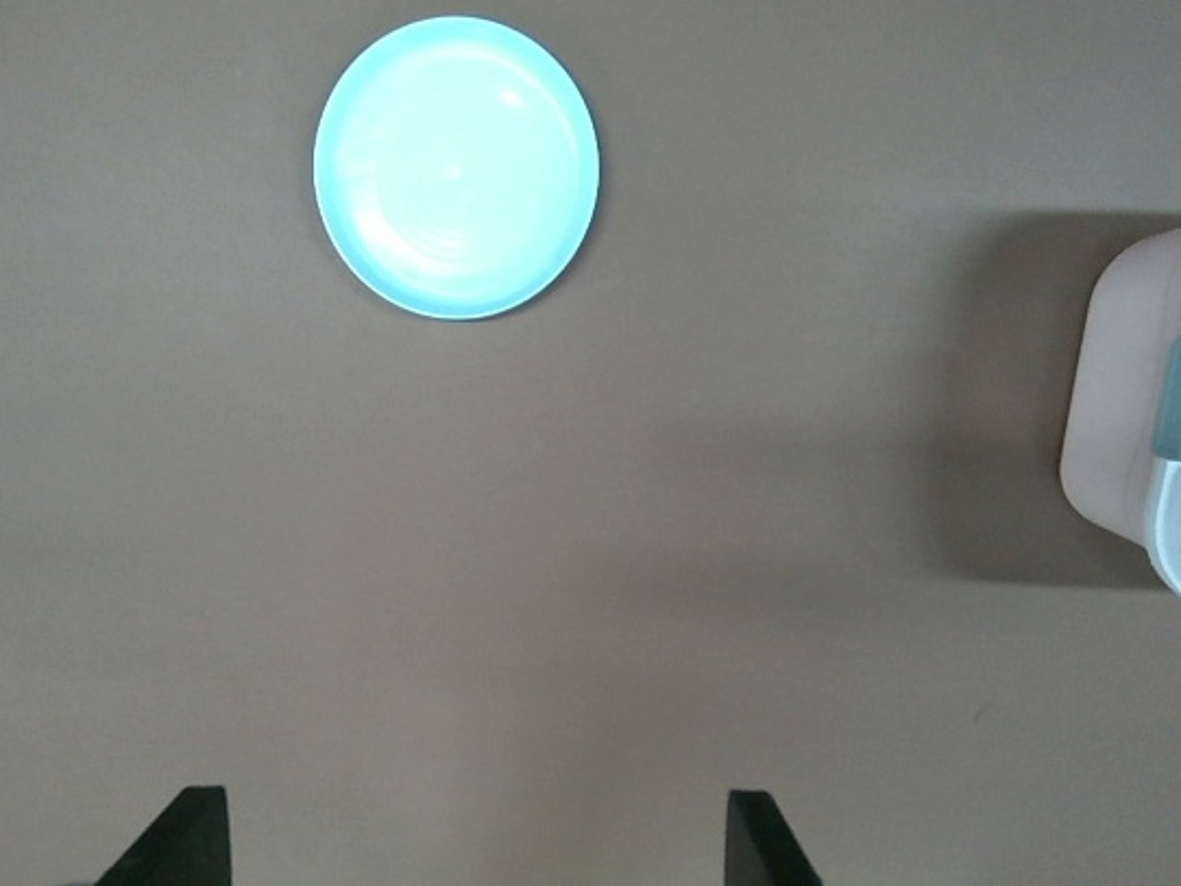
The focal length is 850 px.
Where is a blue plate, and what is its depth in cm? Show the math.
Location: (458, 168)
Edge pixels: (314, 167), (600, 167)
Apparent size = 600 - 314 = 286 px
Physical size ≈ 18.6 cm
Depth = focal length * physical size / apparent size = 850 * 18.6 / 286 = 55.3 cm
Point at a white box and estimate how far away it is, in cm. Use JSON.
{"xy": [1145, 421], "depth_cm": 47.9}
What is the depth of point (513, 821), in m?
0.67
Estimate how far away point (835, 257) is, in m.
0.56
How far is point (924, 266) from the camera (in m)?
0.56
